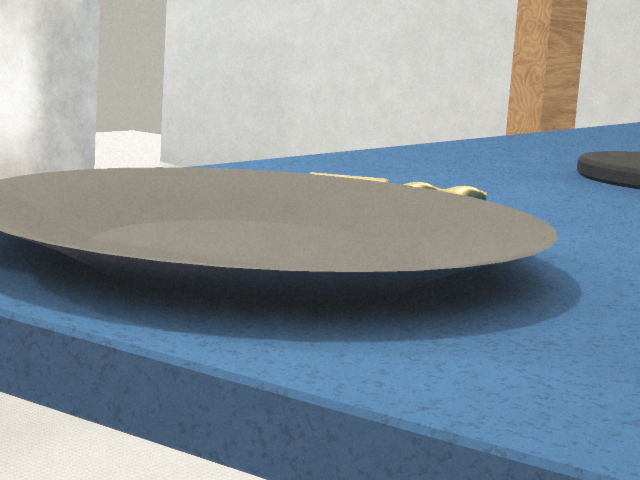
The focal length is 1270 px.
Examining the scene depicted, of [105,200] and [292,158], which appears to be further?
[292,158]

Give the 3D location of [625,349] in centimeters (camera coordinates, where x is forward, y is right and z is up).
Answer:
(44.0, 10.6, -3.8)

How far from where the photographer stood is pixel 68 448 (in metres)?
2.062

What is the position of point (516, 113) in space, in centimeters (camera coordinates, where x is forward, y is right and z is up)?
(207.7, 32.2, 20.7)

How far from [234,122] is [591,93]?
1890 millimetres

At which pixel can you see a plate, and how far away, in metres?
[264,230], 0.601 metres

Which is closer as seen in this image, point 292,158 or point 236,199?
point 236,199

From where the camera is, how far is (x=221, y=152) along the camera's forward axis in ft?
17.377

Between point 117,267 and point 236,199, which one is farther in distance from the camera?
point 236,199

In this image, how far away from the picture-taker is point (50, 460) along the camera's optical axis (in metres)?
2.004

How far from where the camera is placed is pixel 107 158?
5.679 meters

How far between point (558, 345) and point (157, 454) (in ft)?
5.538

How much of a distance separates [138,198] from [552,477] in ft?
1.128

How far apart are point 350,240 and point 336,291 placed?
0.118 m

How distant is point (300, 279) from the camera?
1.459 feet

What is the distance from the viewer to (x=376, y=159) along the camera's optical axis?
949 millimetres

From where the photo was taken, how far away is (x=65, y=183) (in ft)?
1.998

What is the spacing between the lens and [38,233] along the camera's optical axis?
0.521 metres
